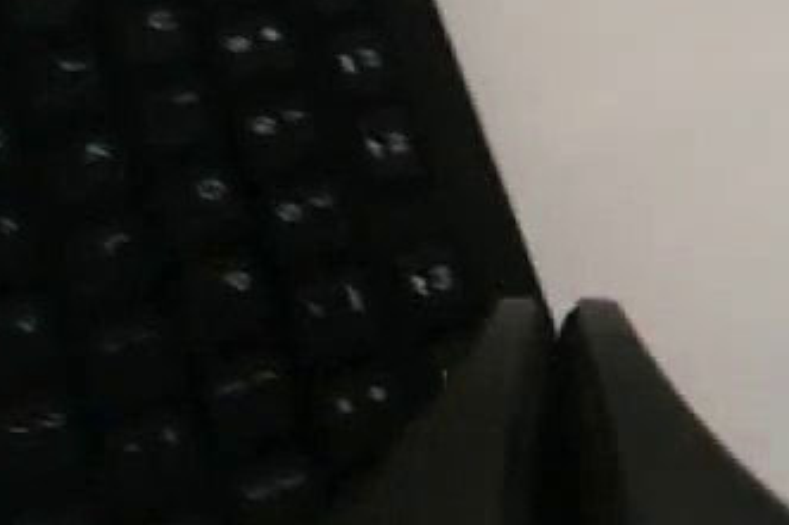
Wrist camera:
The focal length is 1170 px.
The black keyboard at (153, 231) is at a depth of 9 inches.
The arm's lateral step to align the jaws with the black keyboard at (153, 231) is 3 inches left.
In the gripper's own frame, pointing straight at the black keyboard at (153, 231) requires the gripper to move down.
